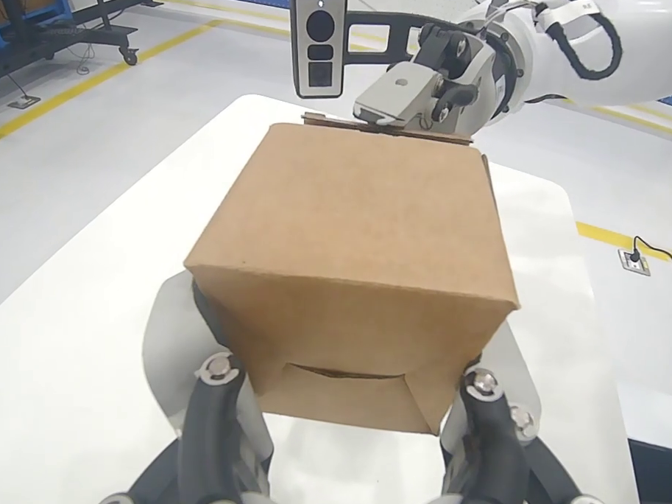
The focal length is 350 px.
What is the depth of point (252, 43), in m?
2.425
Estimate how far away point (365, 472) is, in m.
0.270
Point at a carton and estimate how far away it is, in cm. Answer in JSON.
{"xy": [352, 231], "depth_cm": 9.0}
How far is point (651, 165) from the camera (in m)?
2.008
